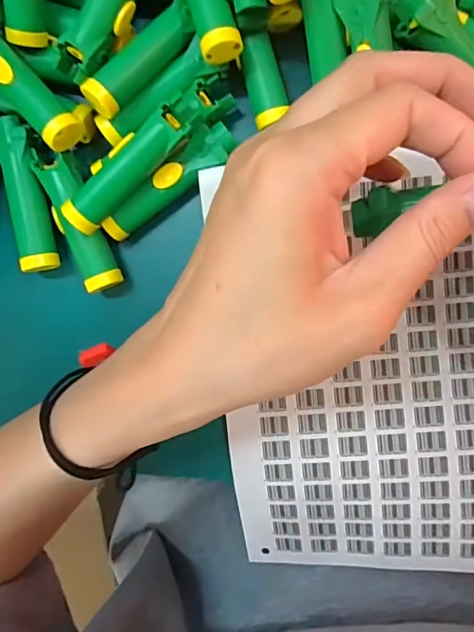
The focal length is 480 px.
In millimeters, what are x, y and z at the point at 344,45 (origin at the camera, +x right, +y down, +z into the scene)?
(51, -127, 215)

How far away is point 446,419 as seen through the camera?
9.81 inches

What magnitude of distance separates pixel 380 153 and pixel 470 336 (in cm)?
14.4

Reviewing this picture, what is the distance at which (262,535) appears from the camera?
0.947 ft

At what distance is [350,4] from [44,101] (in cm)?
15.2

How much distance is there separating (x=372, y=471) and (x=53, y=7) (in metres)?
0.29

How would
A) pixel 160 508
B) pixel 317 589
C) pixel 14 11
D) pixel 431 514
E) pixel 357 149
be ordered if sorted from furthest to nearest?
pixel 160 508 → pixel 317 589 → pixel 431 514 → pixel 14 11 → pixel 357 149

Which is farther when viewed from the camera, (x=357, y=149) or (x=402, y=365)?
(x=402, y=365)

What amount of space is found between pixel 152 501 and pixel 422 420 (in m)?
0.26

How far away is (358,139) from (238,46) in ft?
0.40

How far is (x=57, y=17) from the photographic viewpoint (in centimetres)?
23.8

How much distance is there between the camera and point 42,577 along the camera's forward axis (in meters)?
0.29

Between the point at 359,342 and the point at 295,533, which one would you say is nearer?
the point at 359,342

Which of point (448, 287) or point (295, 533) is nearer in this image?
point (448, 287)

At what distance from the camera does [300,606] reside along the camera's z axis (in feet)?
0.99

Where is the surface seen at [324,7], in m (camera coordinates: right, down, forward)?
(0.040, -0.141, 0.209)

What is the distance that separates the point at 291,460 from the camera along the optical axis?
0.859ft

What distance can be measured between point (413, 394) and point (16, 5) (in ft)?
0.91

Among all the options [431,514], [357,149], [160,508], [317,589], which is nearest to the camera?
[357,149]

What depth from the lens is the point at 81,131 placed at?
0.24m

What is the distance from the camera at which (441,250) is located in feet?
0.46

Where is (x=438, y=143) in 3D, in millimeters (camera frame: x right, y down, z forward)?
(63, -54, 143)

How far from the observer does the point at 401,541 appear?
0.886 ft
